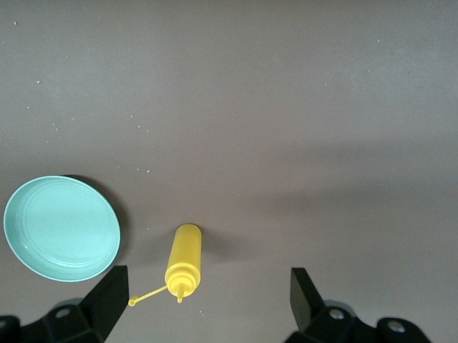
Give your best guess for how wide the pale mint-green plate is. Report lengths in cm.
Roughly 20.0 cm.
So how far away from us is the pale mint-green plate in this picture in cm?
Roughly 49.6 cm.
